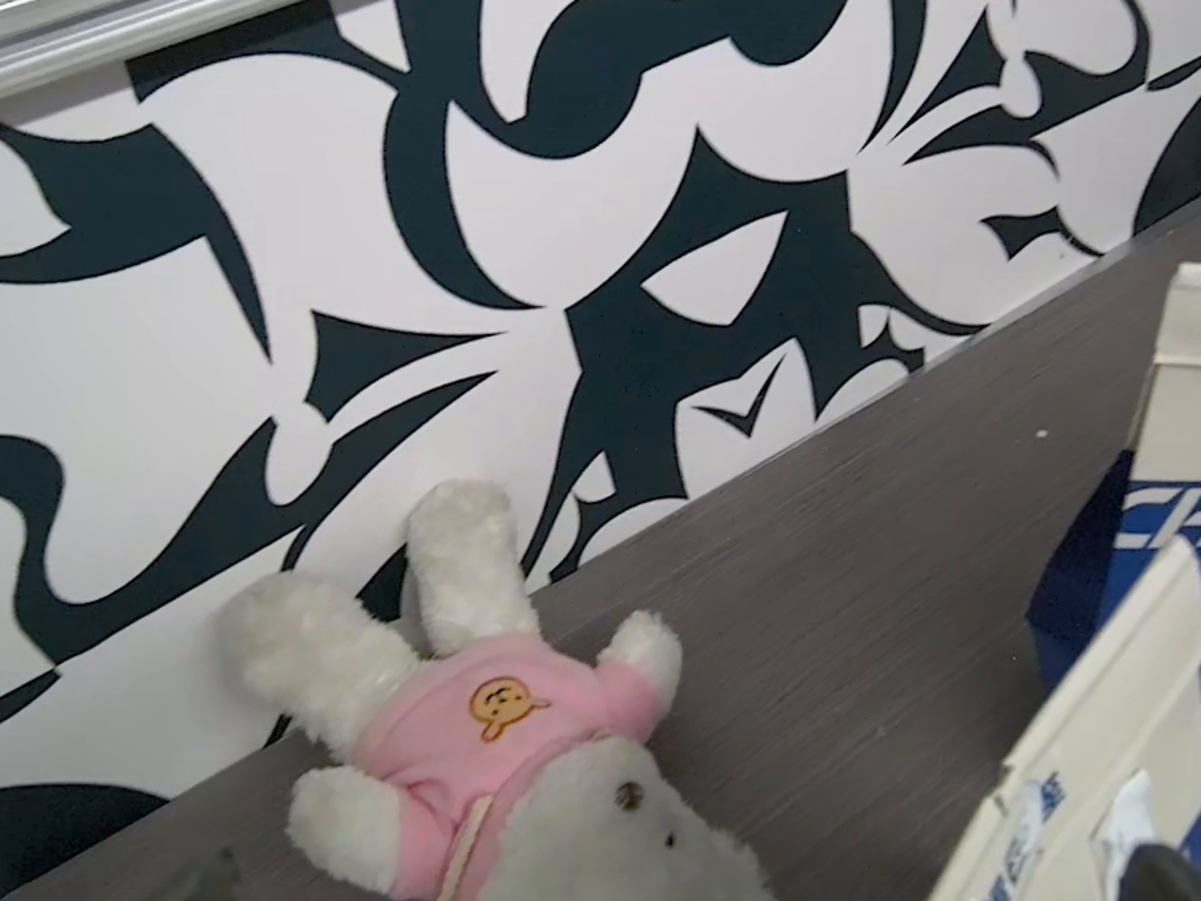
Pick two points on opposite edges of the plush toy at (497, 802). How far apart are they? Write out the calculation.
True size ≈ 17.2 cm
Endpoints: (360, 885), (671, 698)
Size in the image = √((671 - 360)² + (885 - 698)²) = 363 px
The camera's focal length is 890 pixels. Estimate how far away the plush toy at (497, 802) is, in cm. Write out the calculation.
Depth = focal length × true size / size in the image = 890 × 17.2 / 363 = 42.2 cm
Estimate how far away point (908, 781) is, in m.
0.479
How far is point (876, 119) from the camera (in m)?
0.628
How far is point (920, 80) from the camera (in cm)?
63.5
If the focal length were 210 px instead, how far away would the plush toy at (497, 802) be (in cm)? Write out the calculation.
Depth = focal length × true size / size in the image = 210 × 17.2 / 363 = 10.0 cm
